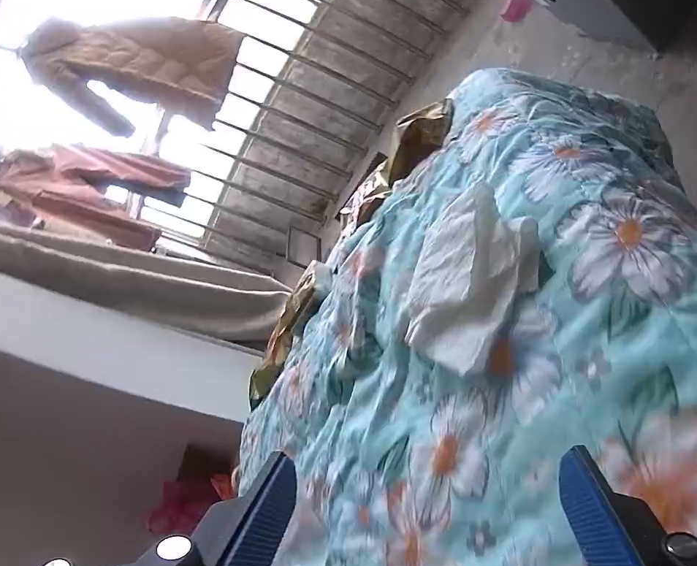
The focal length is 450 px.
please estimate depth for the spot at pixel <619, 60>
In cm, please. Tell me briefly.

About 85.9cm from the camera.

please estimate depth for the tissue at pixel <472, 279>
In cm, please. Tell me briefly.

About 23.7cm from the camera.

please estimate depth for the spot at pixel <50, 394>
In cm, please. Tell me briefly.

About 110.0cm from the camera.

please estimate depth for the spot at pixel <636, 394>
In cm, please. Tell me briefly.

About 14.0cm from the camera.

